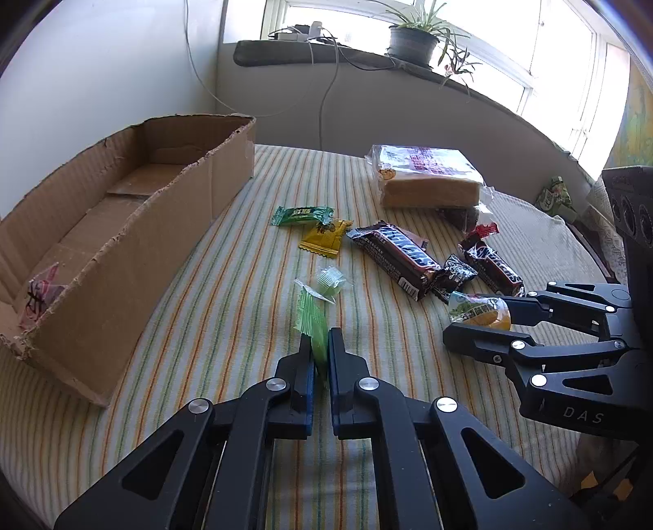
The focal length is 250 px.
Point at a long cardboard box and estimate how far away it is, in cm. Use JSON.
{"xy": [121, 216], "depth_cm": 16.7}
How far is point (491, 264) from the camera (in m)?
0.18
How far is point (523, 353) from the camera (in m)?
0.08
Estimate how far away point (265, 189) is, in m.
0.23
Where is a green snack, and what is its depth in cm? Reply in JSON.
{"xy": [309, 214], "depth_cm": 18.9}
